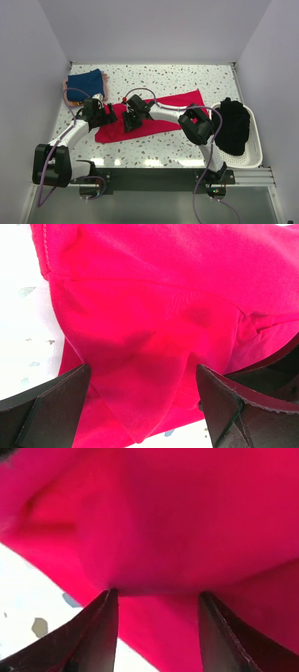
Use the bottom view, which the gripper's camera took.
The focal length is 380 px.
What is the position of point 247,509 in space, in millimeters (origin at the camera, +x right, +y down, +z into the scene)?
(29, -15, 113)

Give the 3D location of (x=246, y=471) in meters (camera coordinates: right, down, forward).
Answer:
(0.028, -0.026, 0.110)

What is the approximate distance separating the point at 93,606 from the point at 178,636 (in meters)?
0.054

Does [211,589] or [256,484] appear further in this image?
[211,589]

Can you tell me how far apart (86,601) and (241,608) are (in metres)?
0.081

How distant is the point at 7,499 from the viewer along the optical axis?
143mm

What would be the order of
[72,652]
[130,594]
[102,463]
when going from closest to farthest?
[72,652], [102,463], [130,594]

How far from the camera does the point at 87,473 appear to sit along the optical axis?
5.32 inches

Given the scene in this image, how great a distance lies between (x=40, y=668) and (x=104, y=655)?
0.130ft

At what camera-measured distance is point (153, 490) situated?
0.410 feet

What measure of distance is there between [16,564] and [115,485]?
4.37 inches

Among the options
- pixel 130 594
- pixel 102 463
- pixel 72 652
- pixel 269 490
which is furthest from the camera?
pixel 130 594

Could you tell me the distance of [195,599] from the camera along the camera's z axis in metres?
0.149

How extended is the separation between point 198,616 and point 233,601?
15mm

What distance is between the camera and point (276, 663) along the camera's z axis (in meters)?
0.077

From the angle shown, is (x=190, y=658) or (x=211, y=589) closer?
(x=211, y=589)

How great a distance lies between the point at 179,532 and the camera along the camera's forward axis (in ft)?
0.417

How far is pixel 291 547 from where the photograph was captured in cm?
11.1

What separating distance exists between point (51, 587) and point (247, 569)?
121mm

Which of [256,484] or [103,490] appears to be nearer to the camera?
[256,484]

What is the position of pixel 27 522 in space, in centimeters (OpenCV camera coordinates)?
(-5.1, -1.6, 16.3)

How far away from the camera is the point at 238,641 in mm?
92

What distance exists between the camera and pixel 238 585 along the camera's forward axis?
0.429 ft
